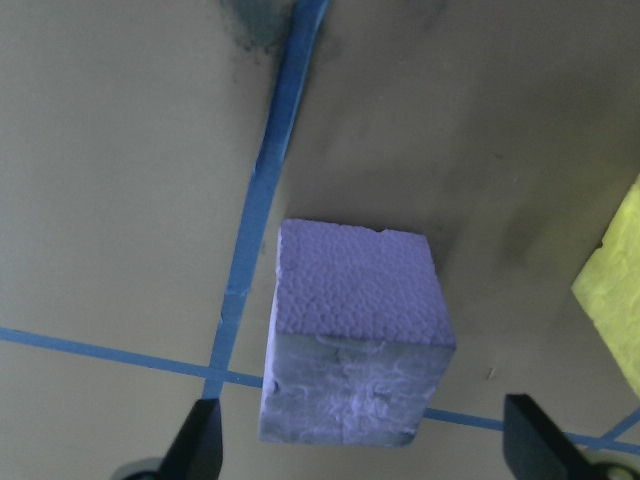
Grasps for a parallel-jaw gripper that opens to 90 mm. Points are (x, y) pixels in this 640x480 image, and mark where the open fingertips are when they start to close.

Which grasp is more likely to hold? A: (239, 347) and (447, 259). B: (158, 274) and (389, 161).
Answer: A

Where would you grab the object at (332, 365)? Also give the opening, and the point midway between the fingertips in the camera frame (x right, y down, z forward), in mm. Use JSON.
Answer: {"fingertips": [[241, 331], [456, 317]], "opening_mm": 83, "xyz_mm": [8, 34, 178]}

